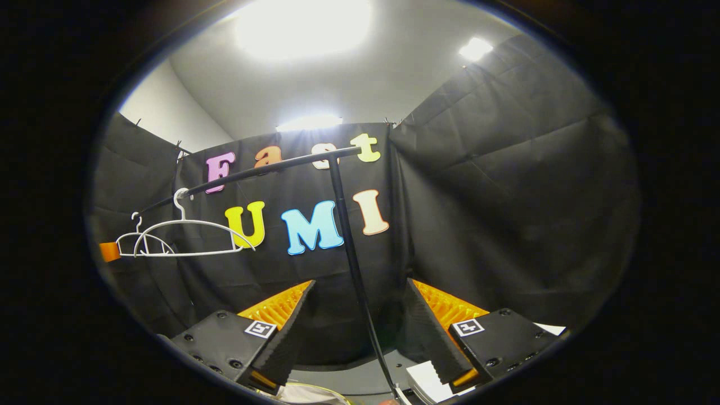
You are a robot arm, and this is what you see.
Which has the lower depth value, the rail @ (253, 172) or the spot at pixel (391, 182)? rail @ (253, 172)
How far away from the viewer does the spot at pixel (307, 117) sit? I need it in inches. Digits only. 105.6
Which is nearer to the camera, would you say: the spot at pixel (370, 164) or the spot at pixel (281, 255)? spot at pixel (281, 255)
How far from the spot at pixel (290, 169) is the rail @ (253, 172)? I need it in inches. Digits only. 32.9
